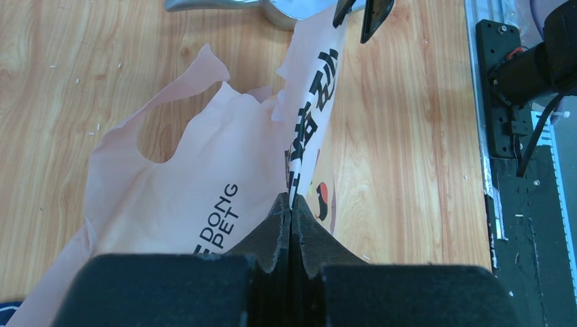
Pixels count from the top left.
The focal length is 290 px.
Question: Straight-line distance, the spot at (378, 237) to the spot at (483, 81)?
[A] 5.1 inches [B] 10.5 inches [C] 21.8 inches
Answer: B

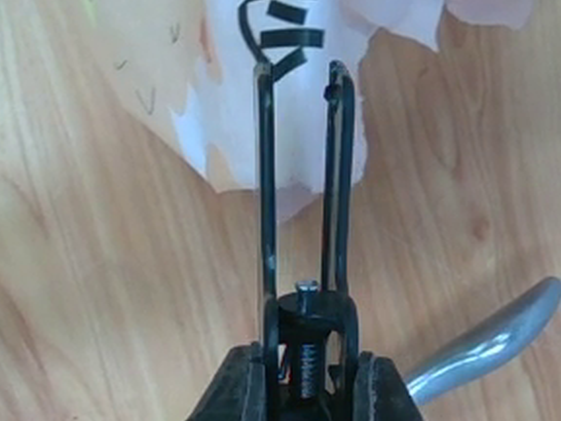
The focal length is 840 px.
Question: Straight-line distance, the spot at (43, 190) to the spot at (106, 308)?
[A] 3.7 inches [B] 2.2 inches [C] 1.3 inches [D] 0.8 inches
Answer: B

